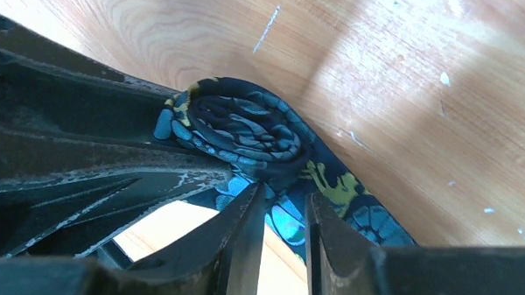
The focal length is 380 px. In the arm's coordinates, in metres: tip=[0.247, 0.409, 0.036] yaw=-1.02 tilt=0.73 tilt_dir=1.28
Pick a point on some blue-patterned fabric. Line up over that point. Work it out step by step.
Blue-patterned fabric: at (228, 119)
Where the gripper would land: (283, 192)
Offset right in the picture ≈ -0.015 m
Offset up in the picture ≈ 0.031 m
Picture right, in the arm's axes = (cos(yaw), sin(yaw)) = (cos(-1.02), sin(-1.02)) = (0.523, -0.852)
Picture up, in the arm's axes = (-sin(yaw), cos(yaw)) = (0.852, 0.523)
Move = offset right * picture right + offset up * picture up = -0.015 * (0.523, -0.852) + 0.031 * (0.852, 0.523) = (0.019, 0.029) m
Goal = tip + move = (0.247, 0.409) + (0.019, 0.029) = (0.266, 0.438) m
Length of the move = sqrt(0.019^2 + 0.029^2) = 0.035 m
Already lined up (within 0.02 m)? 0.035 >= 0.02, so no
